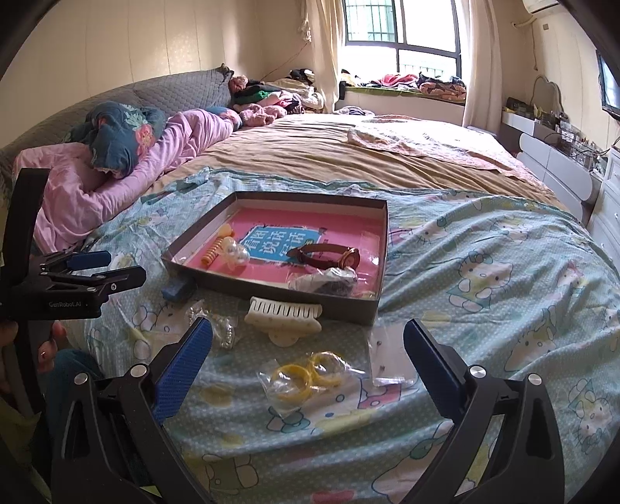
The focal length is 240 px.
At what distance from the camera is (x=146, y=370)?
0.06m

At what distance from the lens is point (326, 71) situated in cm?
201.1

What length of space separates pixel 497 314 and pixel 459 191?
0.34 m

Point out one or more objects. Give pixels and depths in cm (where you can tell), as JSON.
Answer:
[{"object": "comb", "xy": [285, 312], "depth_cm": 22.6}, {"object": "watch", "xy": [329, 258]}, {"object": "box", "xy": [372, 310], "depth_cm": 22.8}]

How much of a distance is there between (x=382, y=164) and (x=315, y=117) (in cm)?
113.3

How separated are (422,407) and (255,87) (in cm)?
234.5

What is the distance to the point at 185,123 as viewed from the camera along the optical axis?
2.844 ft

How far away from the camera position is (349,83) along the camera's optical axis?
227.2 cm

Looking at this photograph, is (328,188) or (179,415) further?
(328,188)

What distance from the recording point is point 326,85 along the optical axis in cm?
207.6

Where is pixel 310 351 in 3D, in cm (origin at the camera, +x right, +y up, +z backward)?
(0.3, -9.6, -22.3)

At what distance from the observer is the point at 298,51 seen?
203.8 centimetres

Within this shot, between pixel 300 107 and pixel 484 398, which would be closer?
pixel 484 398

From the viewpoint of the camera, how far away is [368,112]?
7.167 feet

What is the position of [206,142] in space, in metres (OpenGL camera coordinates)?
(-0.504, 0.565, -1.019)

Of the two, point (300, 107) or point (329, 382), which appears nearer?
point (329, 382)

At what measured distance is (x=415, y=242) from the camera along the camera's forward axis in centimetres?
32.7

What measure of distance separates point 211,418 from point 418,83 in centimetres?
321.6
